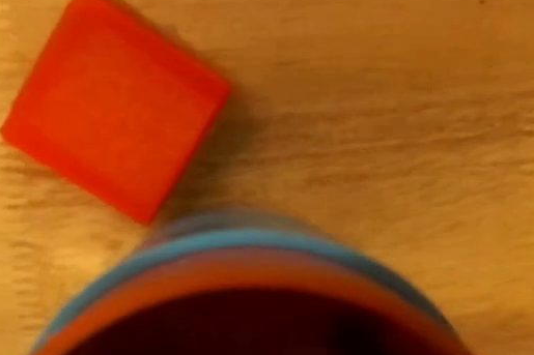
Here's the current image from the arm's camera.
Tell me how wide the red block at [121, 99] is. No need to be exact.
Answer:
0.04 metres
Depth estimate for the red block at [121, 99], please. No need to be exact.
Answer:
0.16 metres
